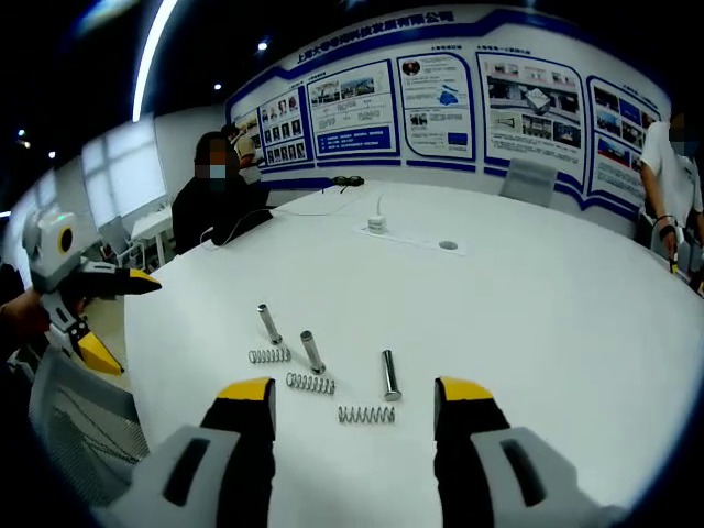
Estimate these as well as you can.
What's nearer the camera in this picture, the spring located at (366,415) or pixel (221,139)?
The spring located at (366,415).

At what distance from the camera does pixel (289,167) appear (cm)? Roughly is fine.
~311 centimeters.

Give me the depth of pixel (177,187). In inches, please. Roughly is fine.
~126 inches.

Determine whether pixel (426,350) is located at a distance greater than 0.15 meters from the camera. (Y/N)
Y.

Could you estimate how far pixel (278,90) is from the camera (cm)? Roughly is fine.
~241 centimeters.

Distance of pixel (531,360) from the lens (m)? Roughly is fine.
~0.20 meters.

